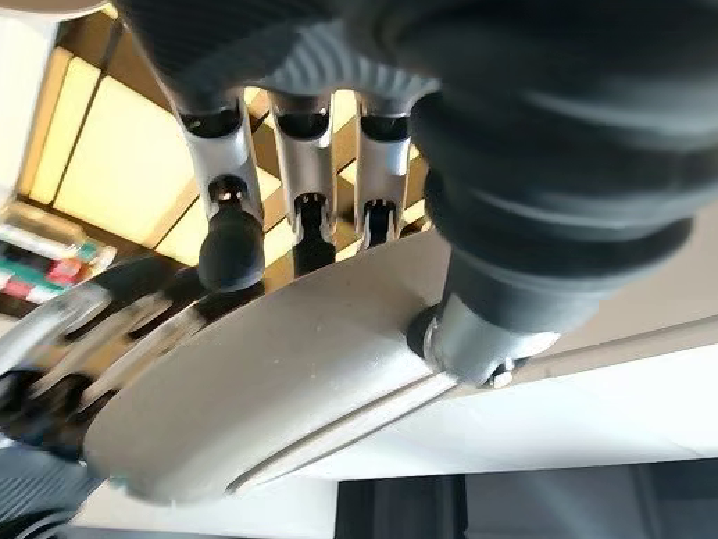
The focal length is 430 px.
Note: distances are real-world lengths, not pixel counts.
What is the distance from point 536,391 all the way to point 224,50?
72.7 centimetres

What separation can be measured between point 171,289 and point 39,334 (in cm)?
5.4

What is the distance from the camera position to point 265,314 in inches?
4.79

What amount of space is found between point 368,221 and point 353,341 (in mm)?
61

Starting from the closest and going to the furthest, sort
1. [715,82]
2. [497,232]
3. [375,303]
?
1. [715,82]
2. [497,232]
3. [375,303]

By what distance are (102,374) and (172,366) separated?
0.083m

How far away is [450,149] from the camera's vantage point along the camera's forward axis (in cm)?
6.5

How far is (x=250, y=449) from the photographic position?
126 millimetres

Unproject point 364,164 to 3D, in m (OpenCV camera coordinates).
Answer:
(0.002, -0.036, 0.154)

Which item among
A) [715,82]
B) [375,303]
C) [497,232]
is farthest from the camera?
[375,303]

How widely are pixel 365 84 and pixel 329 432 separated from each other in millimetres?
97

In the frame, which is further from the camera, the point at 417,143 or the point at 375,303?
the point at 375,303

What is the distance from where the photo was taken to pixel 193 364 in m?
0.125

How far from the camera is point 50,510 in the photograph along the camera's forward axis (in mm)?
190

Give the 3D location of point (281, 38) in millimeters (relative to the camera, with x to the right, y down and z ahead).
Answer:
(-13, -39, 77)

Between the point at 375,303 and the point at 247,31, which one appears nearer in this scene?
the point at 247,31

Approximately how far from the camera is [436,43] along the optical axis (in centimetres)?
5.8

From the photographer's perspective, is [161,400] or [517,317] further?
[161,400]

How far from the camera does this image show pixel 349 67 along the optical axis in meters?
0.084

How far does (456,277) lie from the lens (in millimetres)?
86

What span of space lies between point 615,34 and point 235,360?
0.109 m

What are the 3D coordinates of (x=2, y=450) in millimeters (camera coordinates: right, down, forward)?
(-152, 77, 175)

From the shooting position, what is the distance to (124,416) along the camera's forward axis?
0.432ft
